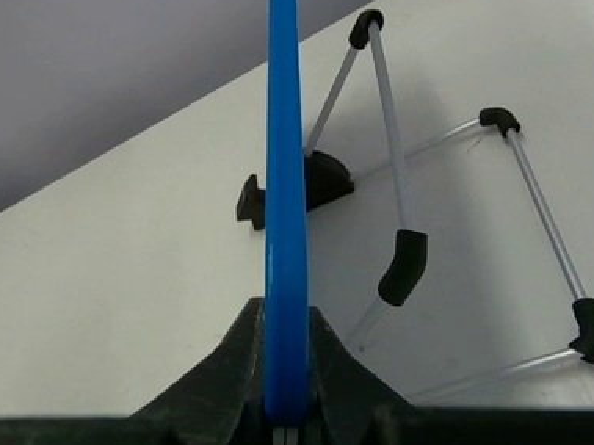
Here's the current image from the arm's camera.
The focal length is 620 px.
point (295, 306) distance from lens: 9.2 cm.
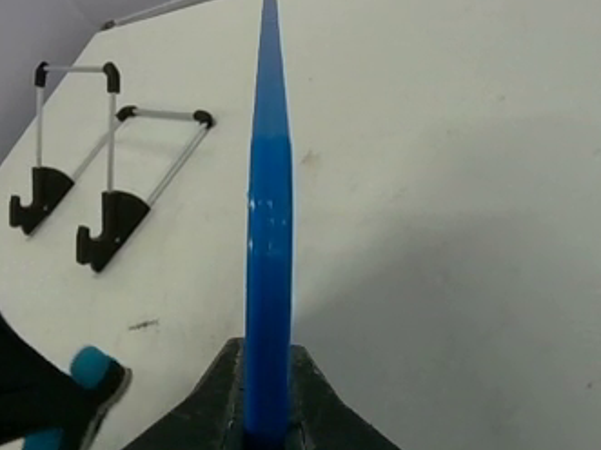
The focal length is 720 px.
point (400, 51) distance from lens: 56.3 cm.
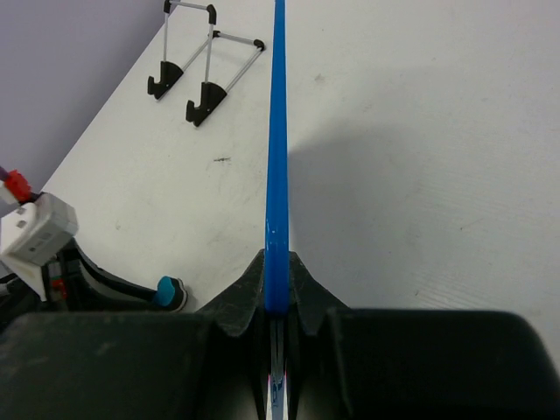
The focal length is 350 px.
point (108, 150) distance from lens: 62.6 cm.
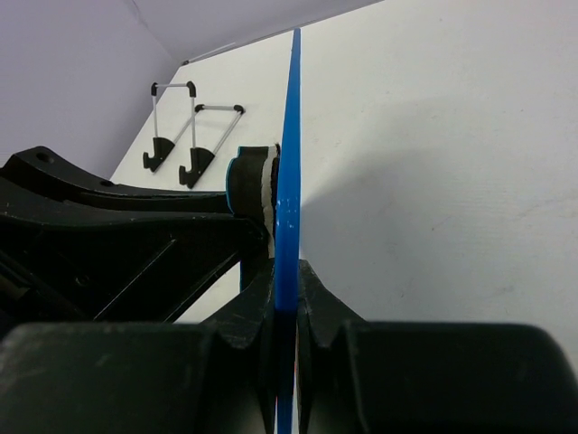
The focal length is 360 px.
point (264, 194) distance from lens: 14.3 cm.
